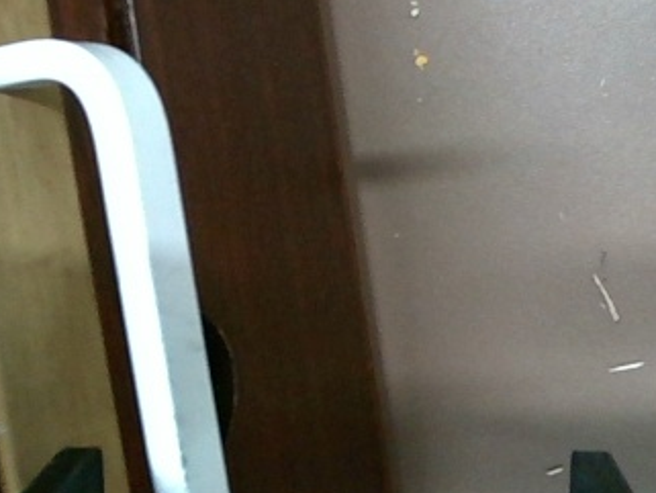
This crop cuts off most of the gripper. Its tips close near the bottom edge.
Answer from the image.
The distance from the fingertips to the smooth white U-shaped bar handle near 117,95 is 8.8 centimetres.
